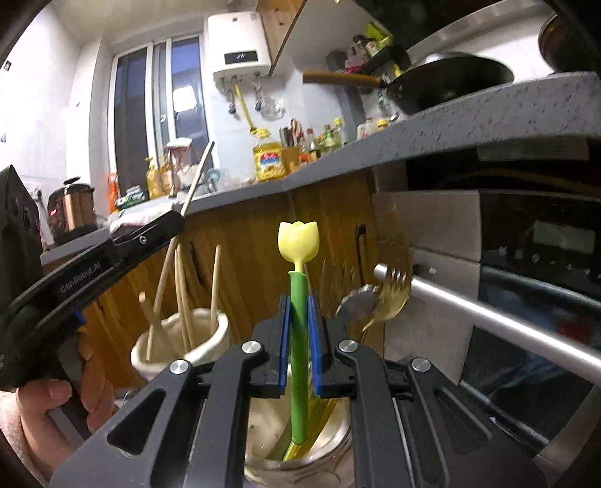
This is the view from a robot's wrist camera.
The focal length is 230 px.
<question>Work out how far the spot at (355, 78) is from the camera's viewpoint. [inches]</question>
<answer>14.9 inches.</answer>
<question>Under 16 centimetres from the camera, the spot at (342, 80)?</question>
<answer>No.</answer>
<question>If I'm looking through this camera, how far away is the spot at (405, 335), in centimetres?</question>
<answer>35.0 centimetres.</answer>
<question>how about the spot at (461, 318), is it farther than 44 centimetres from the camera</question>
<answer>No.</answer>
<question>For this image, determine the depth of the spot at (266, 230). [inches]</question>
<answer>31.4 inches.</answer>
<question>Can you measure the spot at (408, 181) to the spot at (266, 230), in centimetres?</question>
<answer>52.6 centimetres.</answer>
